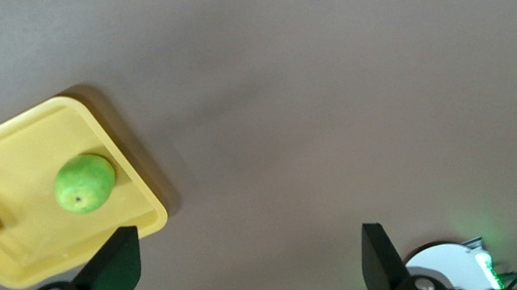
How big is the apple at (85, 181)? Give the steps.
True span ≈ 8.3 cm
Opposite edges: (85, 154), (85, 213)
Span in pixels = 213 - 154 = 59 px
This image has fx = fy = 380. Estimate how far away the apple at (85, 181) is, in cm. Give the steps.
Depth = focal length · true span / span in pixels = 380 · 8.3 / 59 = 53.5 cm
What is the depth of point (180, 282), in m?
0.703
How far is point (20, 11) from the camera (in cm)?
48.5
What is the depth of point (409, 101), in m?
0.570
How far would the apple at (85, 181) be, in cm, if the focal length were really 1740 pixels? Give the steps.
Depth = focal length · true span / span in pixels = 1740 · 8.3 / 59 = 244.8 cm
